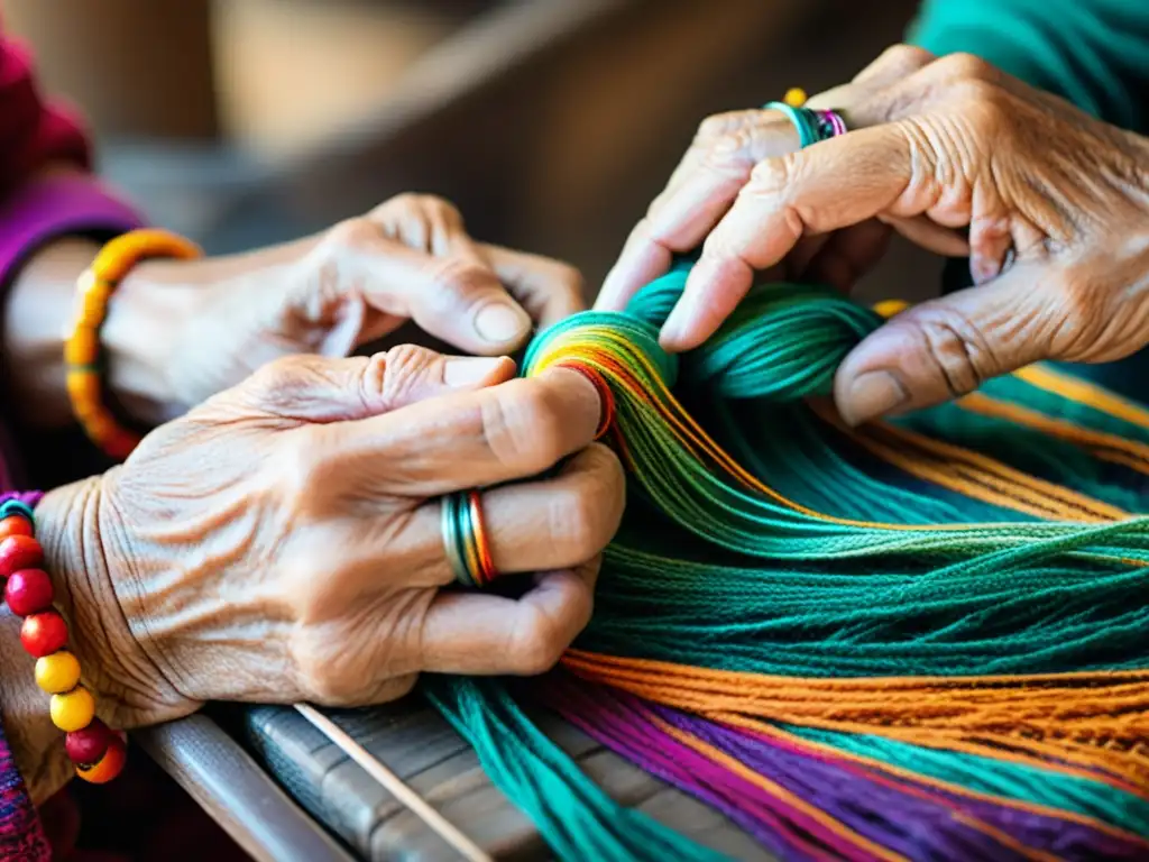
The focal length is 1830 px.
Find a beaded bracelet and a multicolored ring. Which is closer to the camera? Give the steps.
Beaded bracelet: at (92, 322), depth ≈ 50.9 cm
Multicolored ring: at (467, 539), depth ≈ 35.4 cm
Comparison: 35.4 < 50.9
Closer: multicolored ring
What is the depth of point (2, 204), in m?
0.534
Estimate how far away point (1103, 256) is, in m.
0.415
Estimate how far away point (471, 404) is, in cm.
35.1
